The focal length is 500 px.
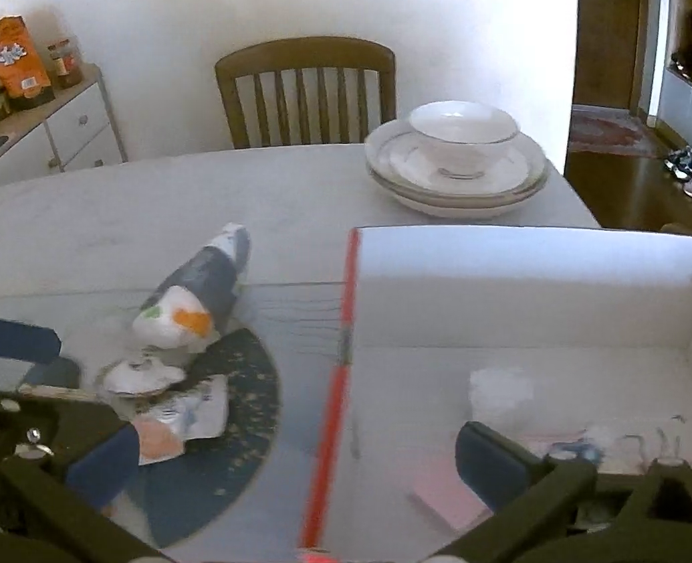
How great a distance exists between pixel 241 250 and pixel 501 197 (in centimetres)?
24.3

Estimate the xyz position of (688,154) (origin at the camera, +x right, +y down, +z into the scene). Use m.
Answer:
(1.754, -0.667, 2.044)

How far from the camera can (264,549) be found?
0.257 m

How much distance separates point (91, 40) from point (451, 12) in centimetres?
94.3

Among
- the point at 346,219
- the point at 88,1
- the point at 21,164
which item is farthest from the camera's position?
the point at 88,1

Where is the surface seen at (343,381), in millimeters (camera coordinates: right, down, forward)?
(-1, 45, 221)

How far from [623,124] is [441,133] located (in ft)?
8.773

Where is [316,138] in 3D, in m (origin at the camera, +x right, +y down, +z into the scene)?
(-0.073, -0.374, 1.271)

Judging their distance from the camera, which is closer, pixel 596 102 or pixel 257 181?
pixel 257 181

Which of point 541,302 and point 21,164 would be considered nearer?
point 541,302

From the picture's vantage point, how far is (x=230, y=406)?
1.126 ft

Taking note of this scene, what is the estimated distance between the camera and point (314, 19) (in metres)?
1.107

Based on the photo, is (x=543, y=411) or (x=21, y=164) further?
(x=21, y=164)

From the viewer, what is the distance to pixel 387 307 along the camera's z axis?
13.63 inches

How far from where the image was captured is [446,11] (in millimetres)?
1076

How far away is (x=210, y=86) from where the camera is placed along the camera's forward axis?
122.4cm

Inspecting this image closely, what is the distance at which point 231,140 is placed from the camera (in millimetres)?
1325

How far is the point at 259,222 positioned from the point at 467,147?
23.2 cm

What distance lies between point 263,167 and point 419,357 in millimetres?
372

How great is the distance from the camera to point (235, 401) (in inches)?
13.62

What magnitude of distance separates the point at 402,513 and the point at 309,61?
3.565ft

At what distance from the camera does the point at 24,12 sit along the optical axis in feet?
3.415

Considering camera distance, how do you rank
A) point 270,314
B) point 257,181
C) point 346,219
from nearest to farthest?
point 270,314, point 346,219, point 257,181
